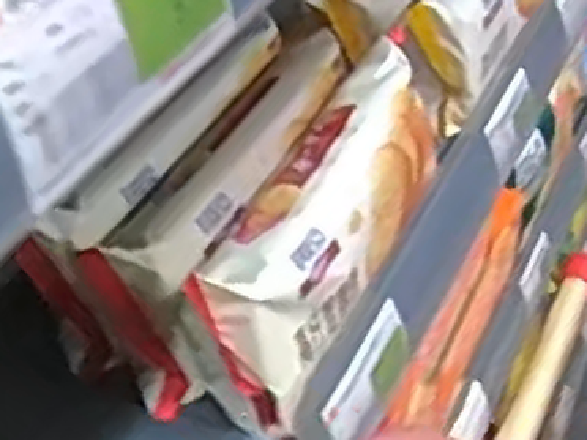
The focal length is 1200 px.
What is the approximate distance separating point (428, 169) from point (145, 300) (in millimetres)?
184

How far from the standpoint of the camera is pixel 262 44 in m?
0.580

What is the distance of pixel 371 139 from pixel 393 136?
2.1 cm

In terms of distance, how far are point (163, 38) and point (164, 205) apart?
221 millimetres

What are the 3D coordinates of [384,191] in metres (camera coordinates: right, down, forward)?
(0.039, -0.012, 0.516)

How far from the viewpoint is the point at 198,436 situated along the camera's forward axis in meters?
0.458

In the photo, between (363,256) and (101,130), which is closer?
(101,130)

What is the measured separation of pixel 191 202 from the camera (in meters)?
0.476

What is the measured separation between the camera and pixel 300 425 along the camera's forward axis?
0.456m

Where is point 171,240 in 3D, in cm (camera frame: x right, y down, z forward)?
(-4.6, 0.8, 45.7)

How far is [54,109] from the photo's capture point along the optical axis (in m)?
0.217

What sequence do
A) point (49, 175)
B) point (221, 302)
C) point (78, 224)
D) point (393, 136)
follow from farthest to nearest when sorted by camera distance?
point (393, 136)
point (78, 224)
point (221, 302)
point (49, 175)

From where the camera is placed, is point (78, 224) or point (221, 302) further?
point (78, 224)

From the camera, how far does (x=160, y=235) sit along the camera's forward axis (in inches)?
17.96

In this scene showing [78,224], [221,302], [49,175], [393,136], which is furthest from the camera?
[393,136]

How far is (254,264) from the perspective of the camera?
43.9cm

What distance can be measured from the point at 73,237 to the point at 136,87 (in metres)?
0.235

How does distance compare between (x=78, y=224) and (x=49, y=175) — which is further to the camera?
(x=78, y=224)

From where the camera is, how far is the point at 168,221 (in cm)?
46.4

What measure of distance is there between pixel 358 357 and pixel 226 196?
0.087 m

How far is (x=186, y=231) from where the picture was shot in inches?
18.32

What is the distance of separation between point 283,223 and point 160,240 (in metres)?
0.047

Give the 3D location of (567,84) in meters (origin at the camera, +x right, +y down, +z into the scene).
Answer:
(0.245, -0.121, 1.065)
